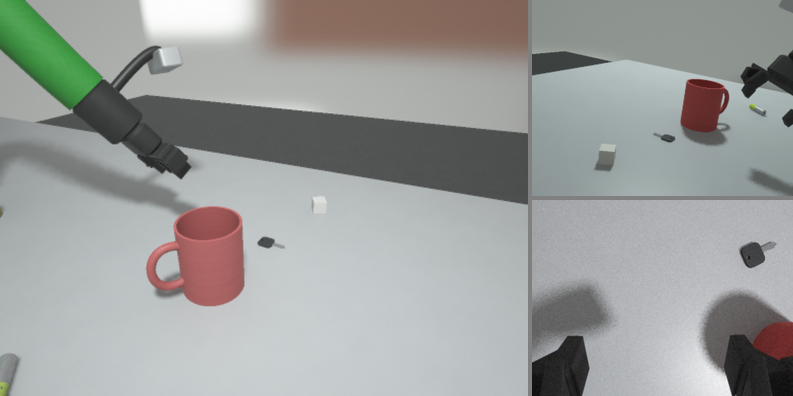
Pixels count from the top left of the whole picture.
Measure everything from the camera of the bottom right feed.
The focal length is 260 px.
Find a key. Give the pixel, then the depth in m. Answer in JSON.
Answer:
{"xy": [755, 253], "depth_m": 0.258}

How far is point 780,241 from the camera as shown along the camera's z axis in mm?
270

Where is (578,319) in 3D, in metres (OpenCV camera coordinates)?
(-0.068, 0.017, 0.214)

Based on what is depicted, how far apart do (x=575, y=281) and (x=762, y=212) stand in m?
0.194

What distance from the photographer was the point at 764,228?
26.6 centimetres

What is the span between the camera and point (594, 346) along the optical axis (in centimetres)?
21.6

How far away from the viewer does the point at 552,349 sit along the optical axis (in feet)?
0.680

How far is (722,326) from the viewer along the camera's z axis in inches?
9.70

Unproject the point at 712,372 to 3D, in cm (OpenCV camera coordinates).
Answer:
(4.6, 6.8, 24.1)

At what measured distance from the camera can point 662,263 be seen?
23.6 cm

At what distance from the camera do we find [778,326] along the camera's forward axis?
242 millimetres

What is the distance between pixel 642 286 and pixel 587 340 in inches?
2.53

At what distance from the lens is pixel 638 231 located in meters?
0.232

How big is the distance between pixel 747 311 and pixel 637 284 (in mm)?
111

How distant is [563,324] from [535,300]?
0.028m
